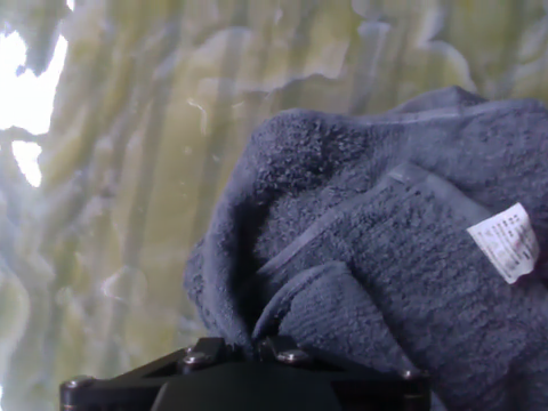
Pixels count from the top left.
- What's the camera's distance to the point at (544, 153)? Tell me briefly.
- 241 millimetres from the camera.
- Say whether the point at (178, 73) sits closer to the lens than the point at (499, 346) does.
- nope
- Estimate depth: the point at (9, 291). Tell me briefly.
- 339 millimetres.
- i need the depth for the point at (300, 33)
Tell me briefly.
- About 316 millimetres from the camera.
